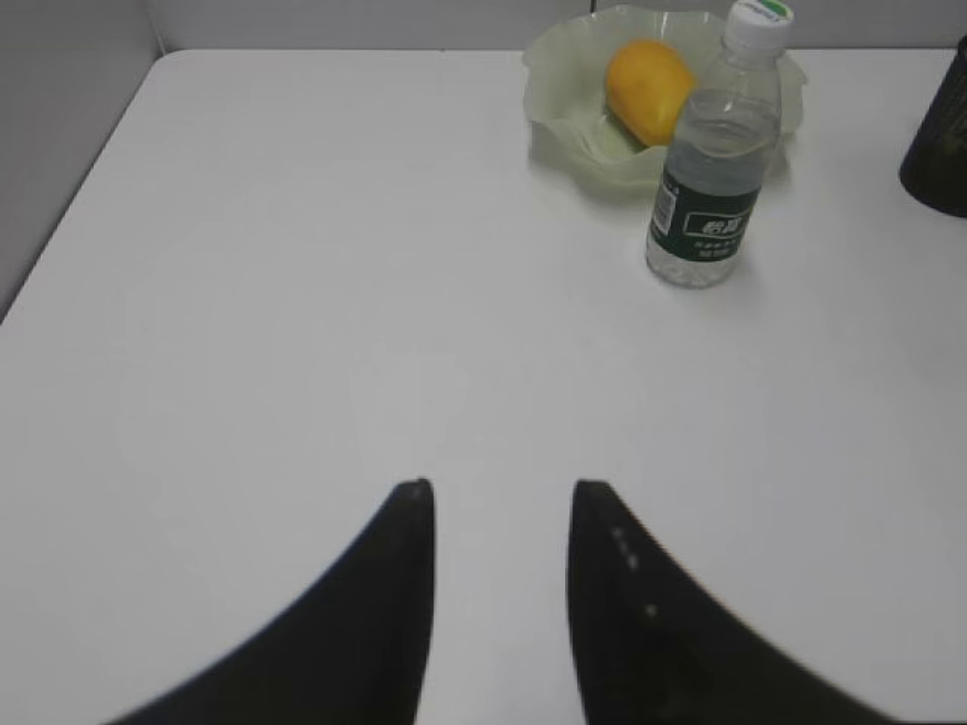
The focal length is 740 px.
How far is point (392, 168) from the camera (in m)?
0.562
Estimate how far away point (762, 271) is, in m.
0.489
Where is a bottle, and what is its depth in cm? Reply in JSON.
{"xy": [727, 127], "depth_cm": 39.8}
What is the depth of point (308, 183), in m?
0.548
